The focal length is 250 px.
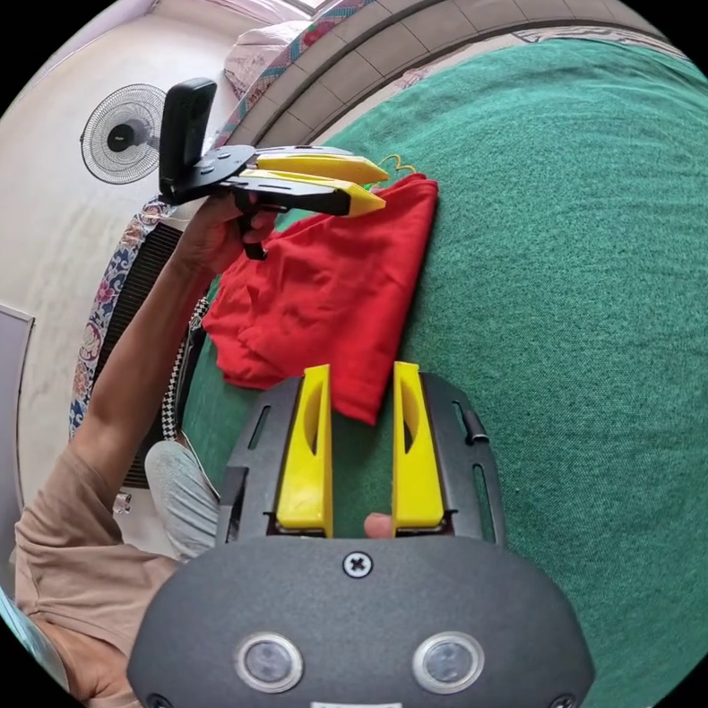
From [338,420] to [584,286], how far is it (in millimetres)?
289

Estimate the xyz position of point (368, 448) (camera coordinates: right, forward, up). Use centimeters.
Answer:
(1.5, 25.6, -10.1)

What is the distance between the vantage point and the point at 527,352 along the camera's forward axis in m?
0.171

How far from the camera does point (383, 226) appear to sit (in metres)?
0.324

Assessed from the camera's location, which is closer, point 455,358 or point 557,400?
point 557,400

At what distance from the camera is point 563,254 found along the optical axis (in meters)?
0.162

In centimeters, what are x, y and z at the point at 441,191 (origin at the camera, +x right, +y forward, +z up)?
(11.2, 28.4, 21.7)

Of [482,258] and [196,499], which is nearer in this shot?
[482,258]

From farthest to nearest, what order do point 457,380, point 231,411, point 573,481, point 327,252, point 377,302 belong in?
point 231,411, point 327,252, point 377,302, point 457,380, point 573,481

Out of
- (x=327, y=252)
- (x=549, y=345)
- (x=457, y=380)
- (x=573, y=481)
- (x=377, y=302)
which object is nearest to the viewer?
(x=573, y=481)

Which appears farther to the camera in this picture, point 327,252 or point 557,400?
point 327,252

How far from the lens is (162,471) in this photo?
1.988 feet

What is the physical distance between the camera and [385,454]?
0.238m

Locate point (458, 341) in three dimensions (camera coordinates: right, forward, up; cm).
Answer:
(9.6, 21.9, 1.3)

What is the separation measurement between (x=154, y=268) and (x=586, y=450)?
7.236ft

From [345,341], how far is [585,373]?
25.2 centimetres

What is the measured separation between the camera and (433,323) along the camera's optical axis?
244 millimetres

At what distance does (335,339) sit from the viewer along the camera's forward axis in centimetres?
32.8

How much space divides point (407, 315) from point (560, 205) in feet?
0.658

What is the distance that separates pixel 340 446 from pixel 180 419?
1.129m

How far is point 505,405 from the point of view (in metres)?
0.172

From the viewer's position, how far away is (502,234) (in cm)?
21.0

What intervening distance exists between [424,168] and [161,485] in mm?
1018
